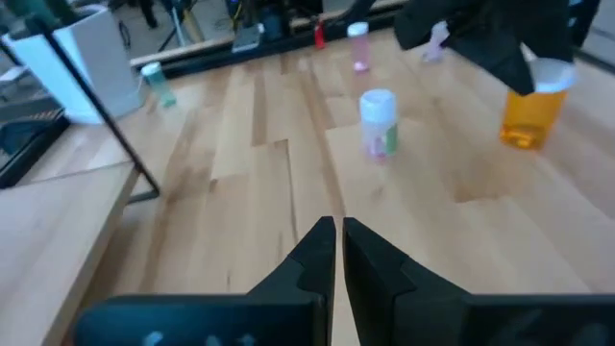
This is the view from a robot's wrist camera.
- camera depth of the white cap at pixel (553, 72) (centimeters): 24.3
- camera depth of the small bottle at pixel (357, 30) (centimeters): 42.3
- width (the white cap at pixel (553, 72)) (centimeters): 3.3
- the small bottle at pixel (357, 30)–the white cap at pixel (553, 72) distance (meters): 0.250
